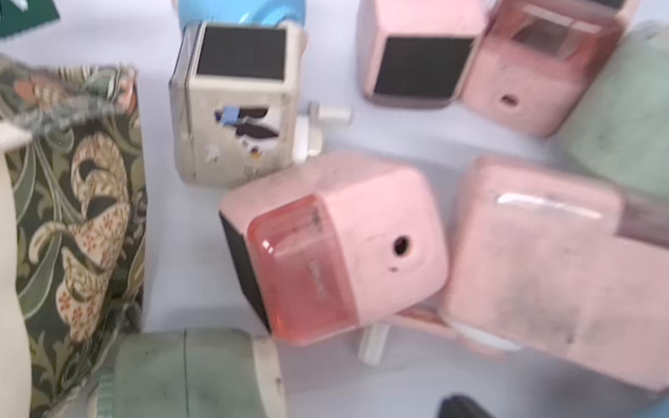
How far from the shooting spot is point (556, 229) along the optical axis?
0.234 metres

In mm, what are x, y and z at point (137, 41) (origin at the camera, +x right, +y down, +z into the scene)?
(-140, -113, 353)

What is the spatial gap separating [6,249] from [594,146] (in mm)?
259

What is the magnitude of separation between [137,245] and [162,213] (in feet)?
0.164

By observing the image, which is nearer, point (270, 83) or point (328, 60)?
point (270, 83)

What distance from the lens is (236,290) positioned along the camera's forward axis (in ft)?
0.906

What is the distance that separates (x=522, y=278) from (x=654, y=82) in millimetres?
100

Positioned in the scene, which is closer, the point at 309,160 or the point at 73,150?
the point at 73,150

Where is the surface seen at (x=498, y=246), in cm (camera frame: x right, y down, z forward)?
(5.8, 1.2, 23.8)

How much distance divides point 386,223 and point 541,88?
0.141 meters

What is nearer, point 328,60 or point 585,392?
point 585,392

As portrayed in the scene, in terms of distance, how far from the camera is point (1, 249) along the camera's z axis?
14.8 centimetres

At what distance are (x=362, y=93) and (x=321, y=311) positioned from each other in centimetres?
16.6

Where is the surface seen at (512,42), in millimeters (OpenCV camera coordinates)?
(85, -81, 306)

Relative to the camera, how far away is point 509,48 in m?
0.309

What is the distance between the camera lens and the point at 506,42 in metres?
0.307

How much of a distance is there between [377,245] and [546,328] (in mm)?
69

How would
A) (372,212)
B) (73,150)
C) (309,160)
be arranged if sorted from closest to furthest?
(73,150) → (372,212) → (309,160)

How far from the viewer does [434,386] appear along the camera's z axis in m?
0.269

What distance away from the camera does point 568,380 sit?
0.920 feet

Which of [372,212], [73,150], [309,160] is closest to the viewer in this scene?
[73,150]

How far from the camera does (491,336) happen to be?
9.96 inches

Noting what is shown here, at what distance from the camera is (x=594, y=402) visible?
0.278 meters
